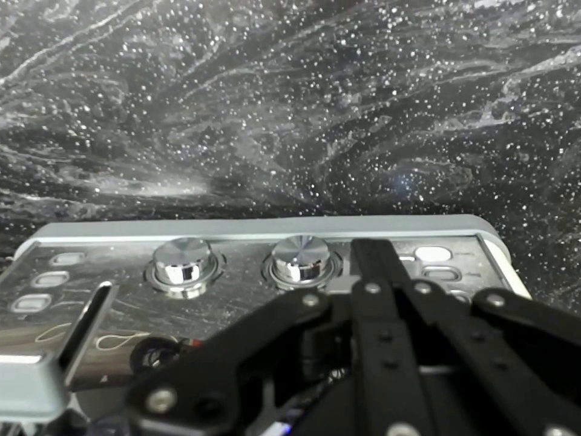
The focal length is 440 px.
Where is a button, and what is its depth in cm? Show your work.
Position in the image: (433, 254)
Endpoints: (414, 254), (451, 254)
Apparent span = 451 - 414 = 37 px
Actual span ~ 1.7 cm
Depth = focal length * actual span / apparent span = 440 * 1.7 / 37 = 20.2 cm
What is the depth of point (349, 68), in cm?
22.0
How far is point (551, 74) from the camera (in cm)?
21.6
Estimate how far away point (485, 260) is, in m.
0.21
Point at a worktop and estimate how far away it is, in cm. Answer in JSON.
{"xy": [261, 121], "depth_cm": 23.4}
